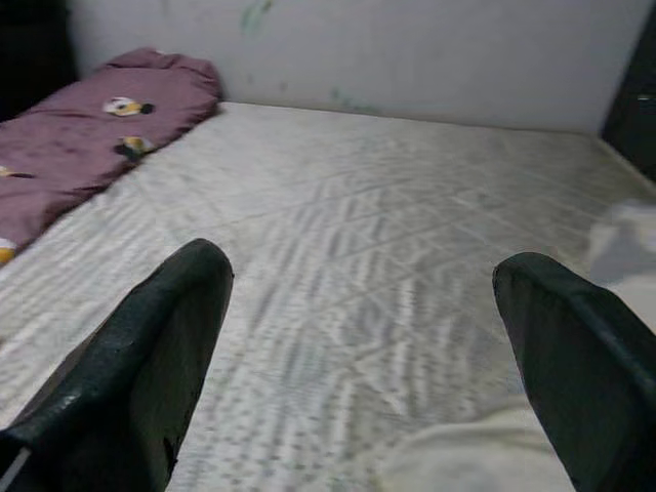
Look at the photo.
Quick one: the spot at pixel (x=121, y=130) or the pillow seen at (x=460, y=457), which is farther out from the camera?
spot at pixel (x=121, y=130)
Work out whether the spot at pixel (x=503, y=413) or the spot at pixel (x=134, y=160) is the more distant one.
spot at pixel (x=134, y=160)
From the camera, how far is the spot at pixel (x=592, y=153) in centimetres? Leave out the unit.
114.9
What distance is the spot at pixel (x=618, y=111) from the camera at in centimetres? Leave out the unit.
117.1
What's the range from the camera to the spot at pixel (x=363, y=278) in centimetres? Leave out the unit.
65.9
Kindly provide the distance between the spot at pixel (x=641, y=65) and the pillow seen at (x=460, y=457). Use centimetres. Leave out the unit.
121.2
